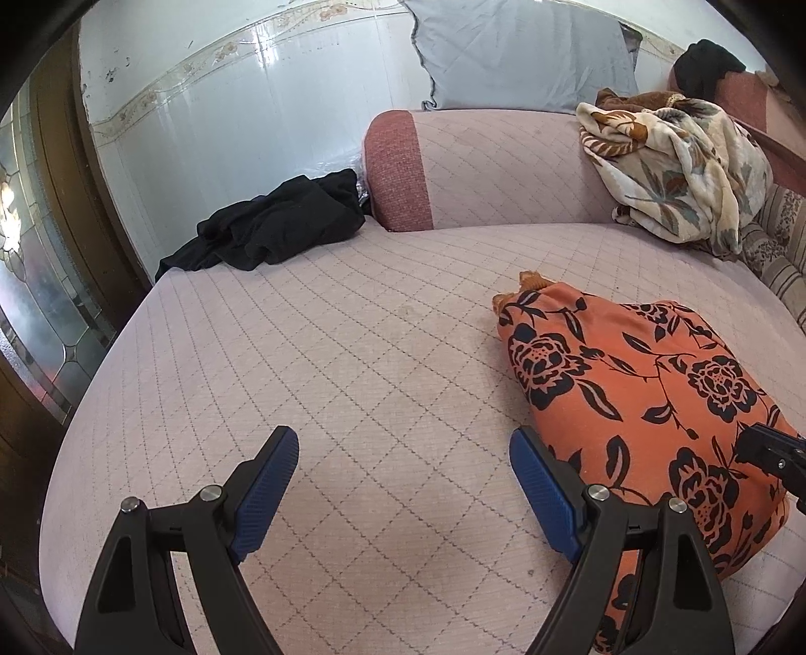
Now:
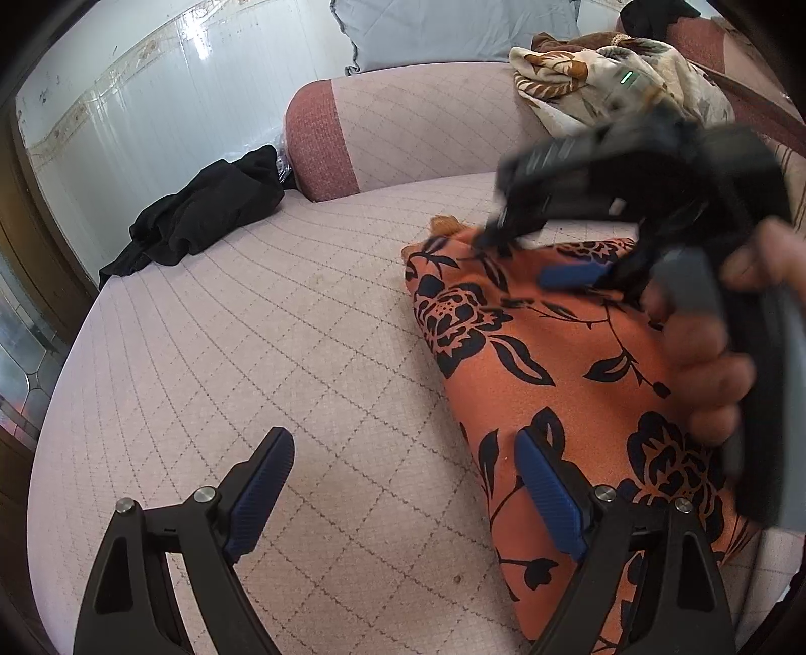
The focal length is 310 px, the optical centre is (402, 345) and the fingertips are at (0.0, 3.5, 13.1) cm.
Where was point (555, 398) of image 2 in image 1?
[623, 430]
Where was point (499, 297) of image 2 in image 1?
[578, 347]
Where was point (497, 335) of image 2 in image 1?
[582, 379]
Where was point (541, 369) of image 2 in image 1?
[614, 408]
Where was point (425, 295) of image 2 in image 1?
[521, 340]
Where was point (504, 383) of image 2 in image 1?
[587, 416]
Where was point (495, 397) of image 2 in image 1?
[581, 425]
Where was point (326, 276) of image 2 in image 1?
[415, 309]
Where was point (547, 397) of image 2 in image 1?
[618, 429]
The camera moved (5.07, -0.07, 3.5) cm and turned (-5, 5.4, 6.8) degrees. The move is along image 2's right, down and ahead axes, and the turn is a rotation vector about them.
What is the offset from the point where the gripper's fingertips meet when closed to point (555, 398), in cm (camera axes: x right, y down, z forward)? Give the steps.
Match in image 1: (623, 430)
Lens distortion: too large to triangulate
Estimated depth ≈ 11.4 cm
Right of the camera ≈ 6.3 cm
Down from the camera ≈ 2.2 cm
Offset = (right, down, depth) - fingertips = (6.3, 2.2, 11.4) - (0.0, 3.5, 13.1) = (6.3, -1.3, -1.7) cm
Would the fingertips close on that exact spot? no
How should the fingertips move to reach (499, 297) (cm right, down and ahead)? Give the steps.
Match in image 1: (578, 347)
Lens distortion: too large to triangulate
Estimated depth ≈ 17.9 cm
Right of the camera ≈ 5.9 cm
Down from the camera ≈ -2.9 cm
Offset = (right, down, depth) - fingertips = (5.9, -2.9, 17.9) - (0.0, 3.5, 13.1) = (5.9, -6.4, 4.8) cm
Would the fingertips close on that exact spot? no
